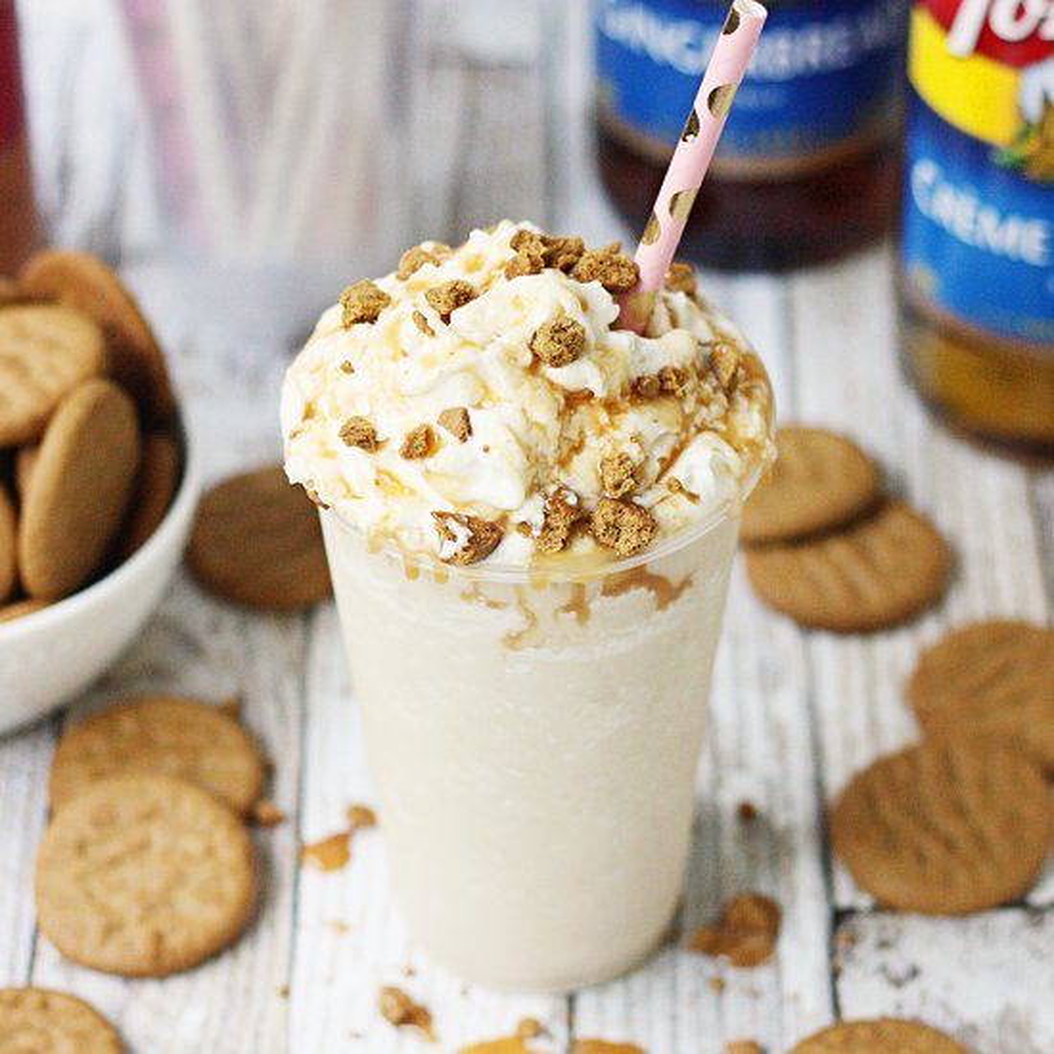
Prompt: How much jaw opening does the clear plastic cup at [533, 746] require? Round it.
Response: 9 centimetres

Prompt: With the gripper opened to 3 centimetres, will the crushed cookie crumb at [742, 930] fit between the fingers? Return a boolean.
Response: true

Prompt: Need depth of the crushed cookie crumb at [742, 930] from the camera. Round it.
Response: 72 centimetres

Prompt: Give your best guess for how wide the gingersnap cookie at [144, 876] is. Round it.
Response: 5 centimetres

